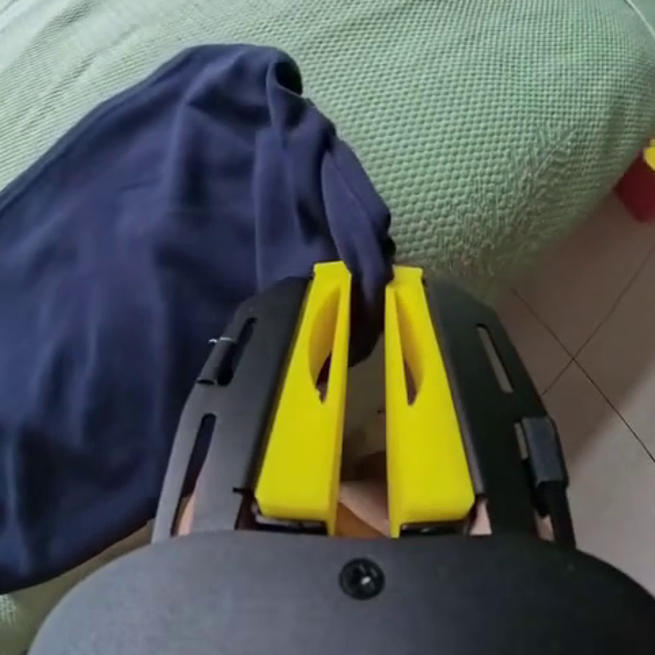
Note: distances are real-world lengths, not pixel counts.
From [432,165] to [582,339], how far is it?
0.816 m

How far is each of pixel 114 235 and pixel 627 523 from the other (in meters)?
1.258

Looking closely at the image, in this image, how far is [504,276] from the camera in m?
0.330

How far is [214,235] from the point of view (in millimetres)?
289

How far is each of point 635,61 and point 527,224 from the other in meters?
0.335

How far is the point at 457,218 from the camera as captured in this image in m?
0.295

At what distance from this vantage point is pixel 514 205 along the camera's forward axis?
1.005 feet

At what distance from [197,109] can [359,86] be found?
15.4 cm

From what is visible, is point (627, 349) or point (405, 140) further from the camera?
point (627, 349)

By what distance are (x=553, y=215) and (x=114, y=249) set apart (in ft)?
1.368

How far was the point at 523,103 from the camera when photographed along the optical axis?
0.313 meters

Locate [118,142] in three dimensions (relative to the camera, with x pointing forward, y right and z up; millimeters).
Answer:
(316, -209, 173)

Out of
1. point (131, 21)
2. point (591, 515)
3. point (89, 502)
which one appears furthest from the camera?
point (591, 515)

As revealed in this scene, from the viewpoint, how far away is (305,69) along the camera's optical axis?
12.62 inches

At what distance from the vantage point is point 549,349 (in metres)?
0.856

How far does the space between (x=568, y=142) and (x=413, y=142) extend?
18.0 cm

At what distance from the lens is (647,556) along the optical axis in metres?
0.737

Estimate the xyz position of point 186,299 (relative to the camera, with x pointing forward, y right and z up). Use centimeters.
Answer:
(28.8, -11.0, 2.0)

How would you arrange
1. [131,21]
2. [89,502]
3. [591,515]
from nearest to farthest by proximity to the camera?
[89,502]
[131,21]
[591,515]

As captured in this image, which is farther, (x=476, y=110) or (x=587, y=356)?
(x=587, y=356)

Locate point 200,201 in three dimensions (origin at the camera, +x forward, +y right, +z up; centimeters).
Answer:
(29.2, -10.6, 10.0)

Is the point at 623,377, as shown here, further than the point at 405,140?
Yes

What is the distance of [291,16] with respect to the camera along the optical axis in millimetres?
332
